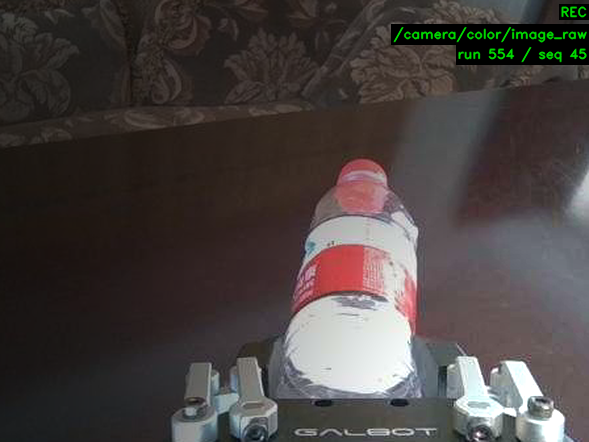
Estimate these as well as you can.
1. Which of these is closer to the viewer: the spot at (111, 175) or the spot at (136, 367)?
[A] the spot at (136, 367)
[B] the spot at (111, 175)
[A]
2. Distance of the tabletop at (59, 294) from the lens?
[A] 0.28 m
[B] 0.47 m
[A]
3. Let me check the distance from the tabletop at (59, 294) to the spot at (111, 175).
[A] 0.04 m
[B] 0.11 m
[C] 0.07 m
[B]
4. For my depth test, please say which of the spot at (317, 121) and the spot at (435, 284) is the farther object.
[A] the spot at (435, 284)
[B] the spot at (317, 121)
[B]
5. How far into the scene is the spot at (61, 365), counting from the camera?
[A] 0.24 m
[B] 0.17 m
[A]
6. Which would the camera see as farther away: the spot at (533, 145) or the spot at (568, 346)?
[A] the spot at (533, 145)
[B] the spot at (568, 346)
[A]
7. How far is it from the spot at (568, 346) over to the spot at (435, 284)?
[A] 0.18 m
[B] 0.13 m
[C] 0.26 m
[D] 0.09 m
[D]
